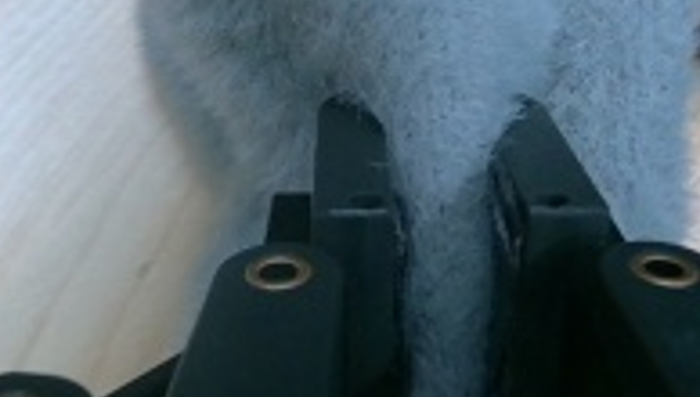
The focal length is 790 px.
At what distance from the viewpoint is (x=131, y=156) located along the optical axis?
0.678ft

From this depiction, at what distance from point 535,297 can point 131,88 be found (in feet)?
0.508

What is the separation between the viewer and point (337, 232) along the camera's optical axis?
3.30 inches

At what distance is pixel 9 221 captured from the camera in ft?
0.648

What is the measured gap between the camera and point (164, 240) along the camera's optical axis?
20.3 centimetres

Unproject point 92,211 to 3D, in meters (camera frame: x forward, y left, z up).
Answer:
(0.202, 0.066, -0.003)

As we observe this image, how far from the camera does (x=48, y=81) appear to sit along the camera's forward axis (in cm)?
20.8

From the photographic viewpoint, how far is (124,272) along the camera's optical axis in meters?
0.199

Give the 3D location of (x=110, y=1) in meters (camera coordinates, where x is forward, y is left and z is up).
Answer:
(0.217, 0.066, 0.055)

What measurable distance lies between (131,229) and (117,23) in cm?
5.8

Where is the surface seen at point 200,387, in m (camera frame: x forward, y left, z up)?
(0.062, 0.012, -0.015)

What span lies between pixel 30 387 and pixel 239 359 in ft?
0.057

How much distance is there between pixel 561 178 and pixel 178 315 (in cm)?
13.3

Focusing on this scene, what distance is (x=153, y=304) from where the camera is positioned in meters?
0.198

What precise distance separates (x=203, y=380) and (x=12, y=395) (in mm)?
16

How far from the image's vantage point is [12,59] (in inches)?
8.19

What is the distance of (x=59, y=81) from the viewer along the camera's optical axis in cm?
20.9
